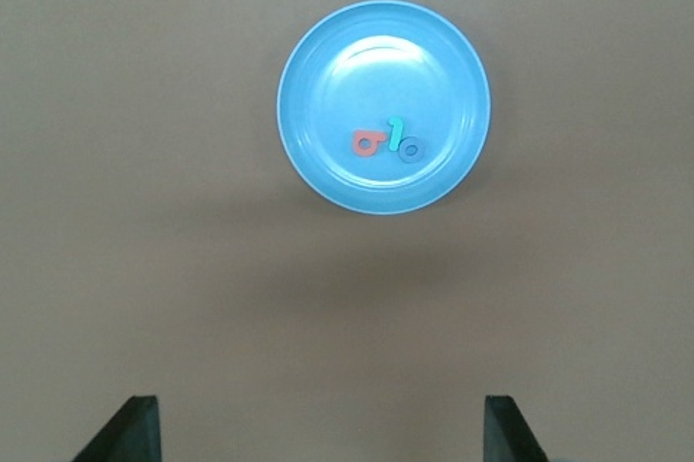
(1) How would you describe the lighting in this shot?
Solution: Dim and uneven, with soft shadows and a bright glare
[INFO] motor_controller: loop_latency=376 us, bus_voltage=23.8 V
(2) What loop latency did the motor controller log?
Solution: The motor controller logged a loop latency of 376 us.
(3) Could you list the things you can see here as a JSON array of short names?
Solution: ["blue plate", "red number or letter piece", "green number 1 piece", "blue number or letter piece", "two dark gripper fingers", "plain grey-brown surface"]
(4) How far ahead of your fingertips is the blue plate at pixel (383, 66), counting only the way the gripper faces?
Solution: roughly 37.1 centimetres
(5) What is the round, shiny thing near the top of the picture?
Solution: It is a blue plate.
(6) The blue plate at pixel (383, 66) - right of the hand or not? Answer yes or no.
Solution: yes
